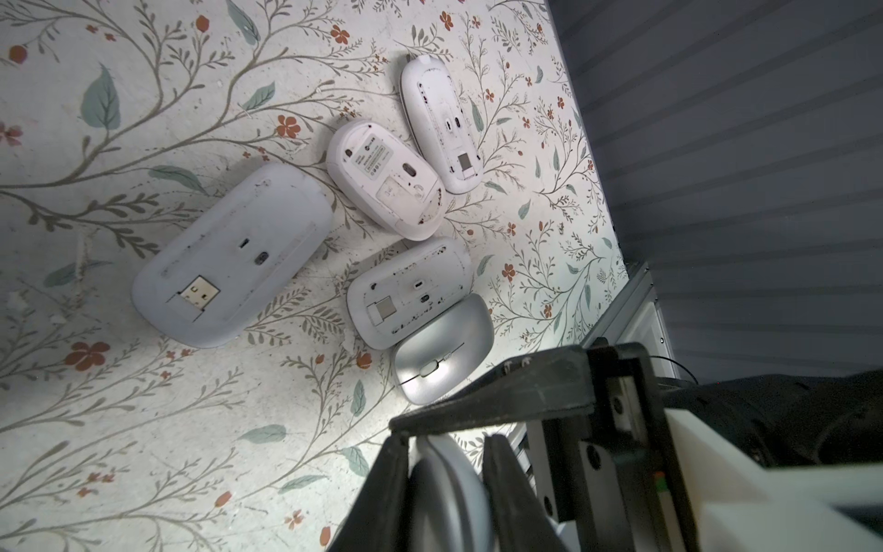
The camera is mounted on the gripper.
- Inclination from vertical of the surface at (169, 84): 90°
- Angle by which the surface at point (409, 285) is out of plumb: 86°
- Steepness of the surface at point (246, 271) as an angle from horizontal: 4°
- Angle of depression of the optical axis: 53°
